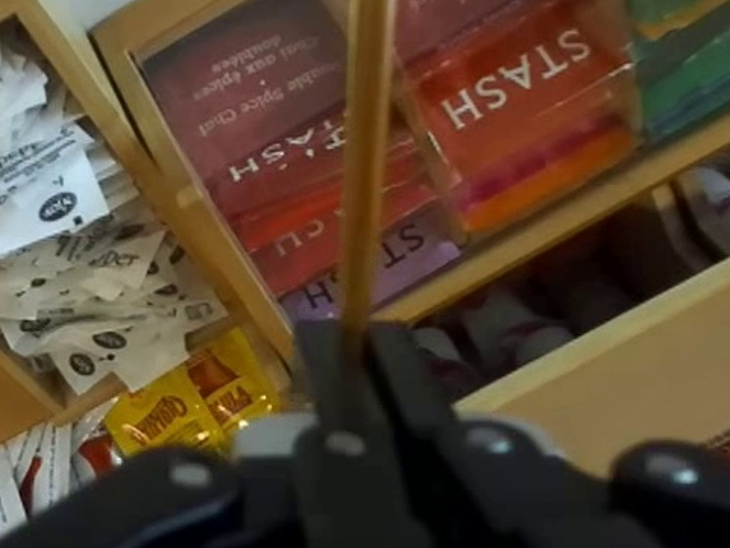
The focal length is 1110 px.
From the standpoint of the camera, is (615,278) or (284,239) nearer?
(284,239)

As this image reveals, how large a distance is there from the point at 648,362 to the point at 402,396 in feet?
0.830

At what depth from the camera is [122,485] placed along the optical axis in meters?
0.117

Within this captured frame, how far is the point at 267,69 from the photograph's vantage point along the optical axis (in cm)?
37.7

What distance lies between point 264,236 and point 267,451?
0.255m

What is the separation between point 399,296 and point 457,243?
0.090 feet

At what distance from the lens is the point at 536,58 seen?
0.384m

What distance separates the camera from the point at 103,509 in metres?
0.112

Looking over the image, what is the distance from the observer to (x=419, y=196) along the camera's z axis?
397 mm

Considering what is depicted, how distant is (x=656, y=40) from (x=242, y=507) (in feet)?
0.967

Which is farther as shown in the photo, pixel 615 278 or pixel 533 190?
pixel 615 278

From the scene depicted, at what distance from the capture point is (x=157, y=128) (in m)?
0.360

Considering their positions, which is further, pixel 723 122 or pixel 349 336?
pixel 723 122

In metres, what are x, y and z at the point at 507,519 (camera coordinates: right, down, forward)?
(0.014, 0.024, 0.116)

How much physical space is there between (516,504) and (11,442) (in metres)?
0.360

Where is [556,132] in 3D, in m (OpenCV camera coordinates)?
(0.063, -0.048, 0.394)

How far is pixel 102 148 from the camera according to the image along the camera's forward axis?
0.346 m

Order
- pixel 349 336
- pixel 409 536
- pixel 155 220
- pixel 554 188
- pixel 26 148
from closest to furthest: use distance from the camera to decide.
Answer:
pixel 409 536 < pixel 349 336 < pixel 26 148 < pixel 155 220 < pixel 554 188

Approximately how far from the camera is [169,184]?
1.170 ft

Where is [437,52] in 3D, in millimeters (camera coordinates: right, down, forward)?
(23, -74, 379)

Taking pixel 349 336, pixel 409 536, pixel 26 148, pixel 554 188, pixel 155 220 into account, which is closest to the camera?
pixel 409 536

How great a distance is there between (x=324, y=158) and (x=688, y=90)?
0.124 meters

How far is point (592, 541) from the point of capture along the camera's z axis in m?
0.108
